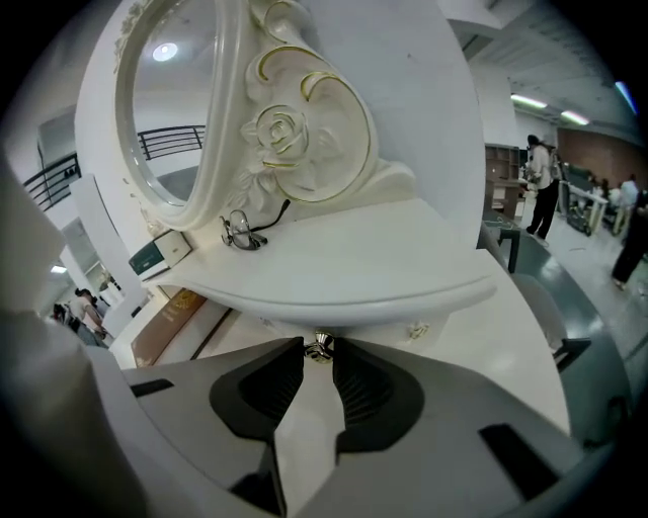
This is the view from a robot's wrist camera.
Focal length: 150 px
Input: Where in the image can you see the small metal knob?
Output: (x=320, y=346)
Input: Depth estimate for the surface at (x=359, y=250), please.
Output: Roughly 3.6 inches from the viewpoint.
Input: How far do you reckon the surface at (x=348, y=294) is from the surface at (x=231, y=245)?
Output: Just about 8.1 inches.
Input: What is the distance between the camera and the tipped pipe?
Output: No tipped pipe in view, so I can't say.
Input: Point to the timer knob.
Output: I can't spot any timer knob.
